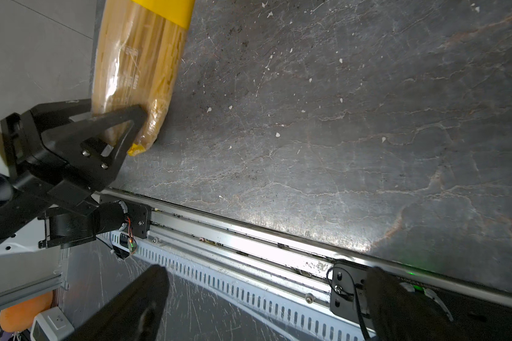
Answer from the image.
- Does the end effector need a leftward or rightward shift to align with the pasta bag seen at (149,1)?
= left
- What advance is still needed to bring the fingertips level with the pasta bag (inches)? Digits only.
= 6.4
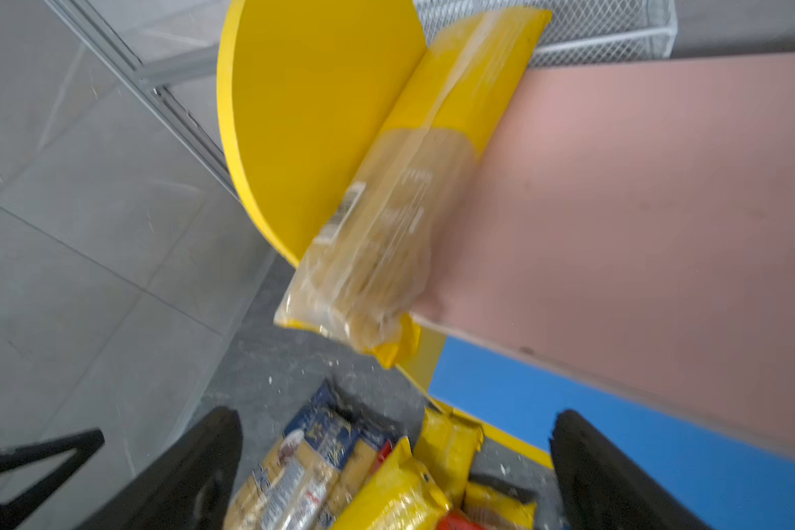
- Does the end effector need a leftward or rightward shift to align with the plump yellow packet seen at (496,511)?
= right
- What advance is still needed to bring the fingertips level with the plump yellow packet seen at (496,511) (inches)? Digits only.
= 6.5
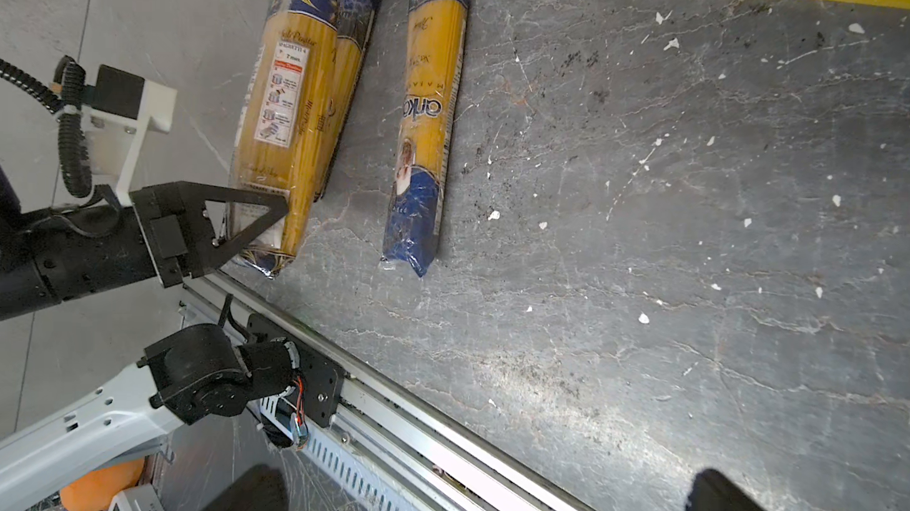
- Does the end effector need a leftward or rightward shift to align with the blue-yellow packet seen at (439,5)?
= left
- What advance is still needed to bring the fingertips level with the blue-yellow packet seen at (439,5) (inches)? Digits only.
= 16.2
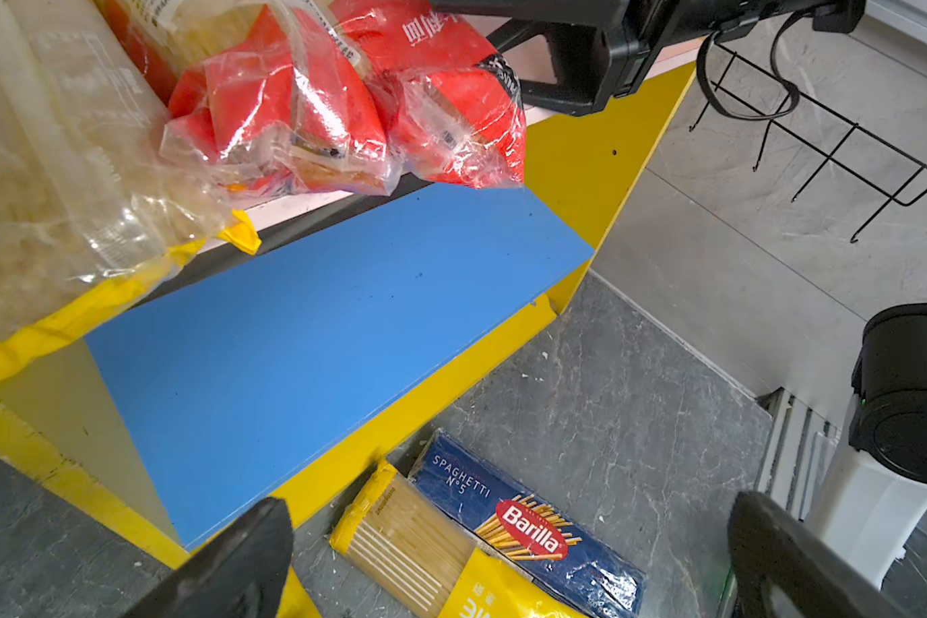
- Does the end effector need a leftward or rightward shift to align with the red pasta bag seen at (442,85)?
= left
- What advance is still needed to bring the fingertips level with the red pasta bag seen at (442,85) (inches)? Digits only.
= 4.5
